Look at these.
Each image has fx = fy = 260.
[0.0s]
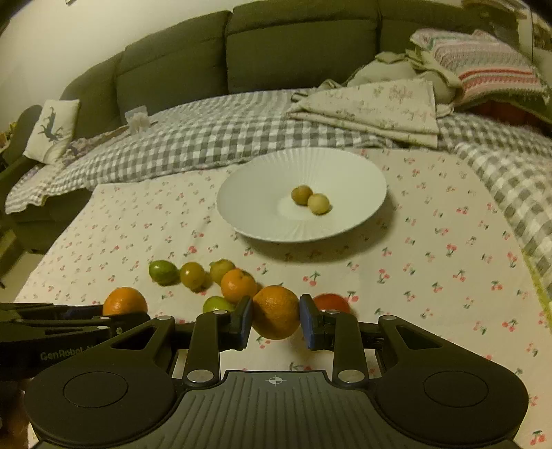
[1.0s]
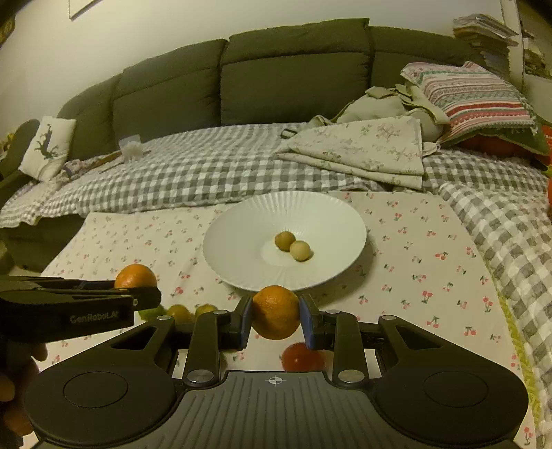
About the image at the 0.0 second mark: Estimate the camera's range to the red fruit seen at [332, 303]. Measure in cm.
roughly 19.5 centimetres
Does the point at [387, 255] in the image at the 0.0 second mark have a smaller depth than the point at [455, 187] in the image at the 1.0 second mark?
yes
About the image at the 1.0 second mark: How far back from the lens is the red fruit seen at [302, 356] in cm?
roughly 20.0 centimetres
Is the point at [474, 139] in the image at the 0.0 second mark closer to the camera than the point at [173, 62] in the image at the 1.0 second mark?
yes
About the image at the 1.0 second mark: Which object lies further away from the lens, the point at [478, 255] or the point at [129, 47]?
the point at [129, 47]
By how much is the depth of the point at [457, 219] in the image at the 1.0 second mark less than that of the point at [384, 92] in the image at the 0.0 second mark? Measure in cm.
17.3 centimetres
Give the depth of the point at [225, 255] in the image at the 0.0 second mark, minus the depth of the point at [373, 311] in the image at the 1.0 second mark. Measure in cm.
4.3 centimetres
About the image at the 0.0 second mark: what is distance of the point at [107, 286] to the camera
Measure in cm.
roughly 29.2 centimetres
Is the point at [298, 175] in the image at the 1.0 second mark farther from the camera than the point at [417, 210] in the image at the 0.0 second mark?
yes
